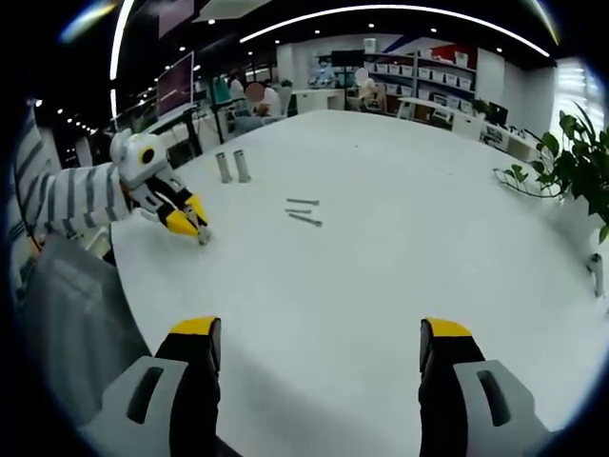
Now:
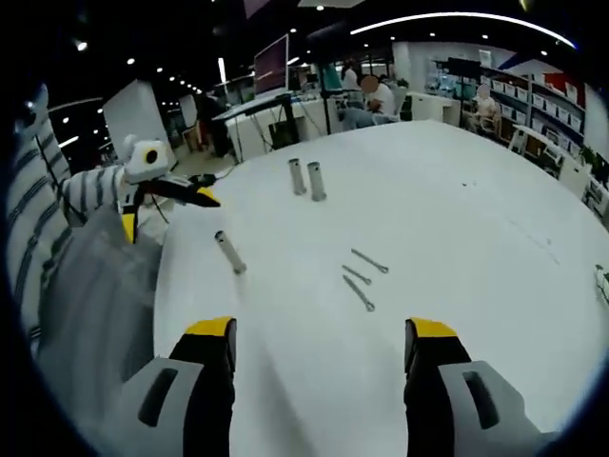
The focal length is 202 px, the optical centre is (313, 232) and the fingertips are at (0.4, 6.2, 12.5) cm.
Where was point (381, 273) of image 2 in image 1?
[315, 205]
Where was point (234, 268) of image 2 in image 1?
[198, 240]
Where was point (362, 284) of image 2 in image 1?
[304, 214]
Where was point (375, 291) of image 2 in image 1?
[317, 215]
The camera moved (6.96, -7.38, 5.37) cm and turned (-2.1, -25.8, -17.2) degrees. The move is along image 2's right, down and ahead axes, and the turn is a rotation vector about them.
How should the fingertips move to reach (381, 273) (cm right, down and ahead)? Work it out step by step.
Match in image 1: (315, 205)
Lens distortion: small
Corrected for the turn = (315, 205) rotated by (2.1, 25.8, 17.2) degrees = (423, 211)
Disparity in y = 211 − 273 = -62 px
Pixels from centre = 211 − 232 = -21 px
Depth = (focal length × move down − pixels from centre × move ahead) ÷ disparity = (202 × (-7.38) − (-21) × 5.37) ÷ (-62) = (-1490.76 − (-112.77)) ÷ (-62) = -1377.99 ÷ (-62) = 22.2 cm
Right of the camera ≈ 7.8 cm
Down from the camera ≈ 4.8 cm
From the fingertips = (right, down, depth) − fingertips = (7.8, 4.8, 22.2) − (0.4, 6.2, 12.5) = (7.4, -1.4, 9.7) cm
Would closing now pinch that exact spot? no
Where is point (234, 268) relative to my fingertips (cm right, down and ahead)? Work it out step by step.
Match in image 1: (198, 240)
Lens distortion: too large to triangulate
Depth by eye ≈ 23.7 cm
Right of the camera ≈ -9.9 cm
Down from the camera ≈ 4.4 cm
From the fingertips = (right, down, depth) − fingertips = (-9.9, 4.4, 23.7) − (0.4, 6.2, 12.5) = (-10.3, -1.8, 11.2) cm
Would closing now pinch that exact spot? no
